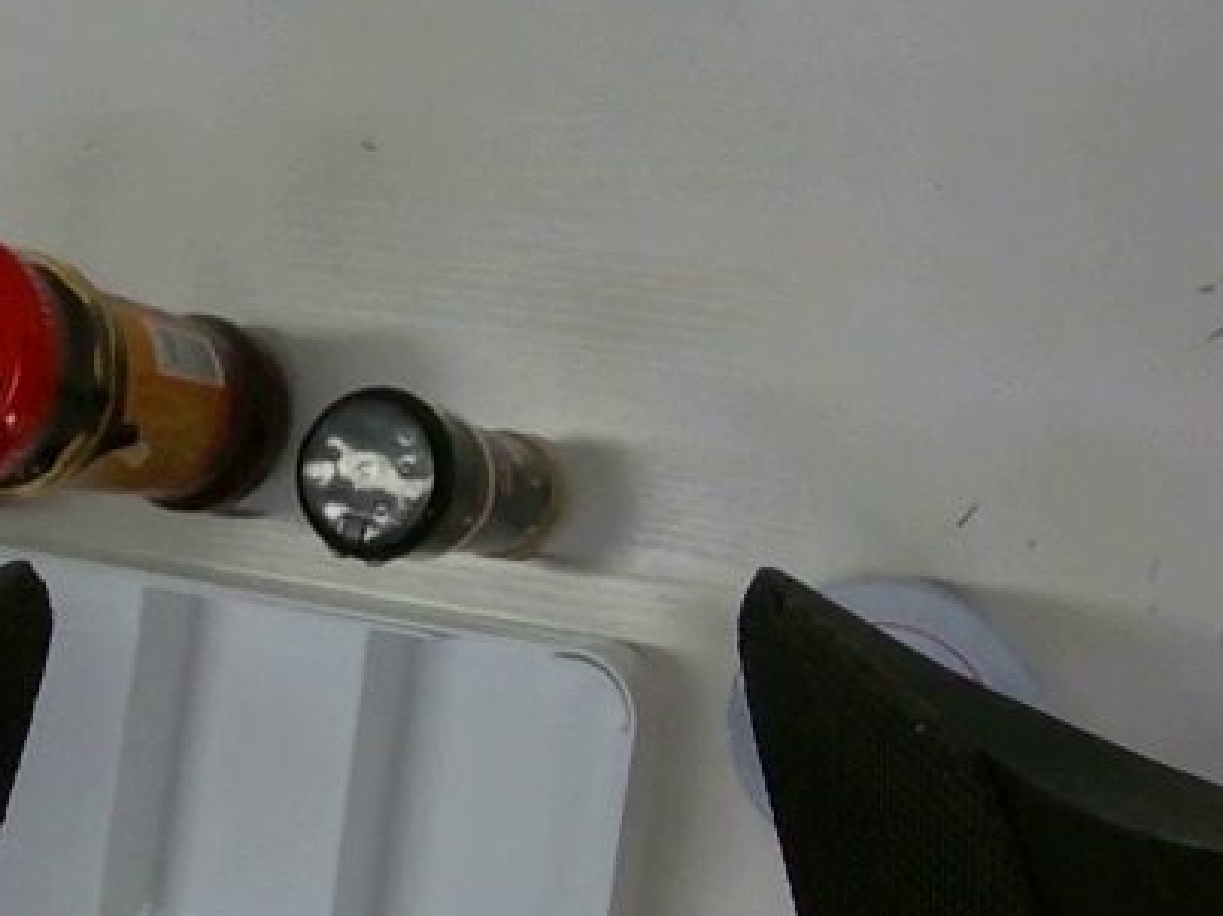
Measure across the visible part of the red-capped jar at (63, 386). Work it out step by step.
Real size ≈ 5.7 cm
Opposite edges: (57, 485), (72, 267)
Size in the image = √((72 - 57)² + (485 - 267)²) = 219 px
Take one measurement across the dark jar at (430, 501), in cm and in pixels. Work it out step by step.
Real size ≈ 3.6 cm
Opposite edges: (430, 404), (430, 556)
Size in the image = 556 - 404 = 152 px
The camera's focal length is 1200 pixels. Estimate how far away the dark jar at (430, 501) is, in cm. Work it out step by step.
Distance from the camera = focal length × real size / size in the image = 1200 × 3.6 / 152 = 28.4 cm
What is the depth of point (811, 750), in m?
0.12
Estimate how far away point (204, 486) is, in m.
0.37
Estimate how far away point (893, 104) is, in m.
0.34
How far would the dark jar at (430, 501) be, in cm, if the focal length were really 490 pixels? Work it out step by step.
Distance from the camera = focal length × real size / size in the image = 490 × 3.6 / 152 = 11.6 cm
